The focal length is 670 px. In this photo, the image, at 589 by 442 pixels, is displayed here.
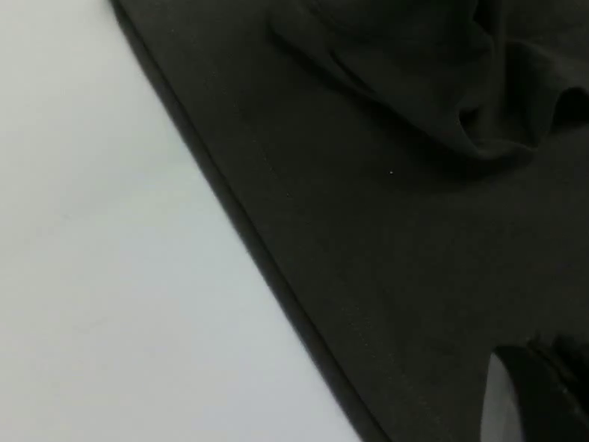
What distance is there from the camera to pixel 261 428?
27.5 centimetres

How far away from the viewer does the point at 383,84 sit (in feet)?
1.086

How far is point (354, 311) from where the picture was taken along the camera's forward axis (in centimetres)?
29.1

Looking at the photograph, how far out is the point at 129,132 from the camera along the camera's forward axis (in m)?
0.318

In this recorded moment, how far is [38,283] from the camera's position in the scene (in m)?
0.291

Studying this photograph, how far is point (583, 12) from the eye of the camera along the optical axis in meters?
0.353

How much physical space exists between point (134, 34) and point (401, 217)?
159 mm

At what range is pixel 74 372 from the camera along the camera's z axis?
27.8cm

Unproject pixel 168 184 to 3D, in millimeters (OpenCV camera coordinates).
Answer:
(-58, -17, 310)

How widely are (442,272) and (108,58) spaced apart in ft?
0.623

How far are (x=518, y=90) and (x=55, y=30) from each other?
23.0 cm

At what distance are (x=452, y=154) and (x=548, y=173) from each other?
45 mm

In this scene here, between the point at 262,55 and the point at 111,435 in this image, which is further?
the point at 262,55

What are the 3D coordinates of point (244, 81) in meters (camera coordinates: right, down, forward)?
(-0.024, -0.068, 0.327)

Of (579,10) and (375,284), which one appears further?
(579,10)

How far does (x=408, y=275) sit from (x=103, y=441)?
0.475 ft

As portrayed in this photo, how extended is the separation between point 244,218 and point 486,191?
0.113m

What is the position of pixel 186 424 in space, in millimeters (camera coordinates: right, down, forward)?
(-44, 83, 274)

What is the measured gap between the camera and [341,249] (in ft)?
0.985

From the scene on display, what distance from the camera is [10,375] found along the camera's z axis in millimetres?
276
